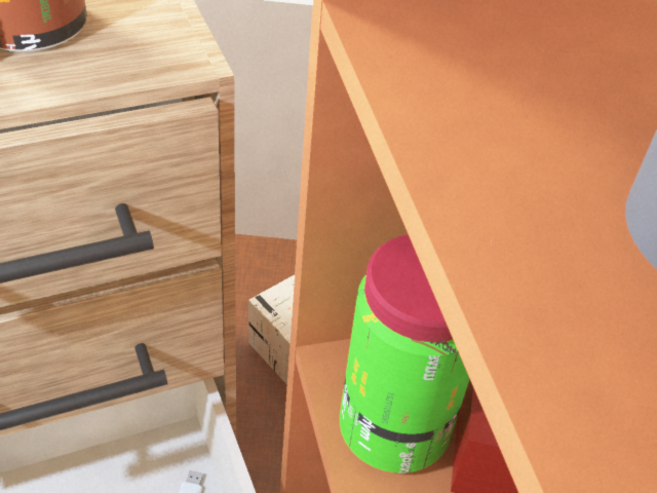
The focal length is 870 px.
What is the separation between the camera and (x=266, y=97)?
1207 mm

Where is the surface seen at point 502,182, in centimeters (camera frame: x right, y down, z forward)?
(5.9, -2.2, 29.8)

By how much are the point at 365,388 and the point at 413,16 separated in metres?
0.186

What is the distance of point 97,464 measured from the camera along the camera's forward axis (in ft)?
2.449

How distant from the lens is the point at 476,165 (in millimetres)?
303

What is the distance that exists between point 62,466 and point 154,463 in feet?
0.255

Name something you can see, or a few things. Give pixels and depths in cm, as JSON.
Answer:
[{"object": "plug", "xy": [192, 483], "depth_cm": 73.4}, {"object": "jar", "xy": [400, 367], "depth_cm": 41.5}]

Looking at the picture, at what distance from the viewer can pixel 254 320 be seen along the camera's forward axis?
828mm

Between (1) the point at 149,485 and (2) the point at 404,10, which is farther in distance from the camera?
(1) the point at 149,485

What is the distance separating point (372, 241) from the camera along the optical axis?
0.491 meters

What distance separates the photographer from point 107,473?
74.1cm

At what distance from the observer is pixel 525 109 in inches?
12.90

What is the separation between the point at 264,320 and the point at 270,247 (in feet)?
0.535

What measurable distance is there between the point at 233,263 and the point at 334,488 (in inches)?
7.09

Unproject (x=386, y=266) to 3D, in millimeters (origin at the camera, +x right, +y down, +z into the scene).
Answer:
(28, 10, 415)

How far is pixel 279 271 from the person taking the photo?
93.2 centimetres

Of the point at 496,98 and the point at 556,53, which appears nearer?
the point at 496,98

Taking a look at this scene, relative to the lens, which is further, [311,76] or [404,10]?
[311,76]
